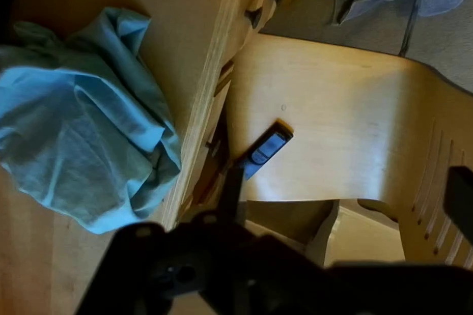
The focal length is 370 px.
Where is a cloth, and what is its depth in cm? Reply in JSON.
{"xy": [57, 104], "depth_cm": 44.6}
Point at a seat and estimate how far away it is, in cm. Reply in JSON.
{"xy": [388, 123], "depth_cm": 79.6}
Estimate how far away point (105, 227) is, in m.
0.46
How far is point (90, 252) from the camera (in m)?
0.68
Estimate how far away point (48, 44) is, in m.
0.42
